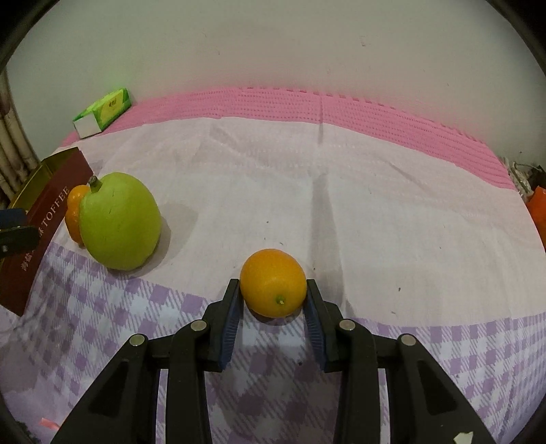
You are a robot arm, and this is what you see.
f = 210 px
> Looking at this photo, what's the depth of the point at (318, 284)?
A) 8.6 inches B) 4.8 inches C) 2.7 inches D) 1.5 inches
B)
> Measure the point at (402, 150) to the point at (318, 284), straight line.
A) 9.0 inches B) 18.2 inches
A)
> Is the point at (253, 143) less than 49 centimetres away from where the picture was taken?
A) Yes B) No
A)
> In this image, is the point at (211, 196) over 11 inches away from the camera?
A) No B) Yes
A)
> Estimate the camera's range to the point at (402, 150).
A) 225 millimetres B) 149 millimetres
A)
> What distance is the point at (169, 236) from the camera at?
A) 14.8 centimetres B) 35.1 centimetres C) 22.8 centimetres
A)
